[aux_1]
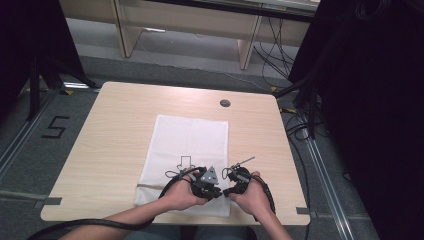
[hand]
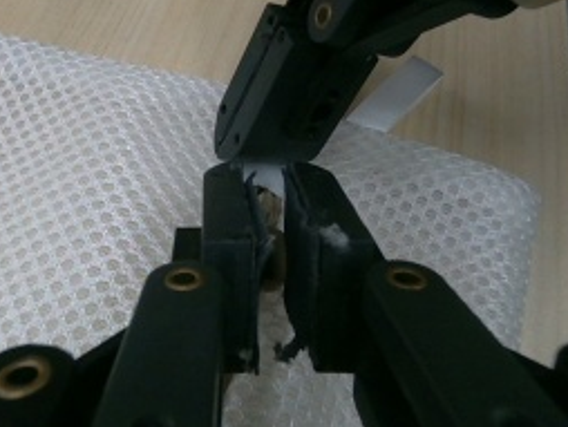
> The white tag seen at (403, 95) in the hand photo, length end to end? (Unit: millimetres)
25 millimetres
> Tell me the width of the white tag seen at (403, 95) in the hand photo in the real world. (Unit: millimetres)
11 millimetres
